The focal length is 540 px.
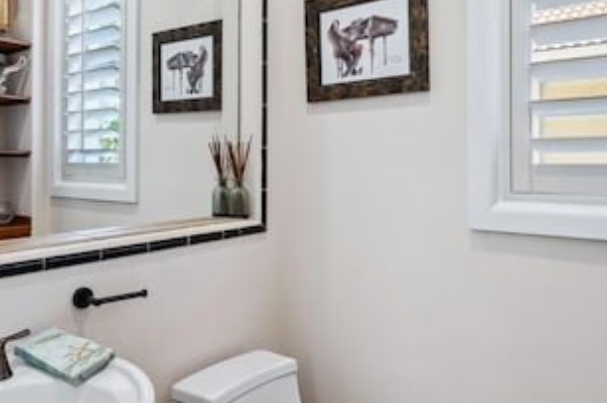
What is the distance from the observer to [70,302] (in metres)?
1.26

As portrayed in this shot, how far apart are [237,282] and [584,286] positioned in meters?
0.97

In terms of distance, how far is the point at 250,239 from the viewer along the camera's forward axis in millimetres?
1806

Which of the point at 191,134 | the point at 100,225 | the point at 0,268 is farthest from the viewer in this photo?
the point at 191,134

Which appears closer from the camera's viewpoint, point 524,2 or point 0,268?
point 0,268

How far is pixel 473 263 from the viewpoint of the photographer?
1554mm

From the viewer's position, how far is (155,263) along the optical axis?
1.47m

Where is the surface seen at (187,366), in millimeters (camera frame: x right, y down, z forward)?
(-349, 477, 1593)

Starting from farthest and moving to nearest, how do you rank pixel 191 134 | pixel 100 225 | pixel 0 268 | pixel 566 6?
pixel 191 134 > pixel 100 225 > pixel 566 6 > pixel 0 268

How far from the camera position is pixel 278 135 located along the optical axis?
190cm

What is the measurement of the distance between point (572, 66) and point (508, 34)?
0.59 feet

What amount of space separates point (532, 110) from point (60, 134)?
147 centimetres

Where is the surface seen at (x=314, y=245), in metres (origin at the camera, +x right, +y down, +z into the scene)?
(0.03, 0.14, 1.87)

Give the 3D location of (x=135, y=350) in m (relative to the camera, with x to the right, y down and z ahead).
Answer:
(-0.45, 0.39, 1.43)

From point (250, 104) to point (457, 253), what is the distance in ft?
2.71

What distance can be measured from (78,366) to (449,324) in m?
1.02

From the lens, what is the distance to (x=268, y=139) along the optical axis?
6.15 ft

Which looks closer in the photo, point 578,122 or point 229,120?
point 578,122

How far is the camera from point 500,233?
150cm

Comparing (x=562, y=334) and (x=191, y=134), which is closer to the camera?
(x=562, y=334)

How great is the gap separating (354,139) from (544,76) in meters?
0.57

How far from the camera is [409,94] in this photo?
5.29 ft

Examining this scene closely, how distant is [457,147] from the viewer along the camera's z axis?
5.06 feet
